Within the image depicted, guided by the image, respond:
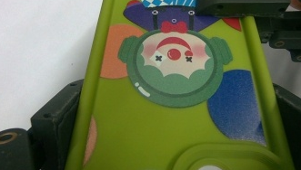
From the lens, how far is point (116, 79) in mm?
76

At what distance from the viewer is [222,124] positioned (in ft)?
0.221

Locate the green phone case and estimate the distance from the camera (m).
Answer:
(178, 104), 0.071 m

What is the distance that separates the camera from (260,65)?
0.074 meters

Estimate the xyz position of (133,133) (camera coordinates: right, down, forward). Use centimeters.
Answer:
(-0.6, 1.6, 6.8)

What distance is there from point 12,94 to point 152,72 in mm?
141

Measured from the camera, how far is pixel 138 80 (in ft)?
0.246

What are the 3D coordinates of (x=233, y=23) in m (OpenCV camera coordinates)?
(0.037, -0.027, 0.085)

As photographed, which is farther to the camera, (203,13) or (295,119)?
(203,13)

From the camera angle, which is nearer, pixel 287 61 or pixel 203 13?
pixel 203 13

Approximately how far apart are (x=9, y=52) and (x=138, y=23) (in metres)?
0.148

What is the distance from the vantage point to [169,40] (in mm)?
81

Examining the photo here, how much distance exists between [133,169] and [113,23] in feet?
0.197

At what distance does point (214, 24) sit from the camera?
0.277 ft

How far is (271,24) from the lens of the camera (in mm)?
109

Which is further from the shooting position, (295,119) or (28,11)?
(28,11)

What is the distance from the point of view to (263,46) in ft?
0.595

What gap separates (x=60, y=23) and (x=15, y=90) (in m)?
0.071
